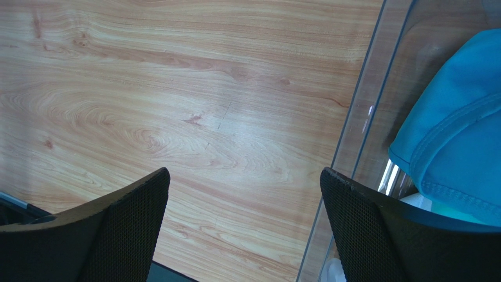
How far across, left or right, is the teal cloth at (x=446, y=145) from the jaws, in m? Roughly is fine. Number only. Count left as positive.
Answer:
-0.13
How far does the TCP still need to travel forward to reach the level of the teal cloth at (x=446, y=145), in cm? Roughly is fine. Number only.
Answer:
2
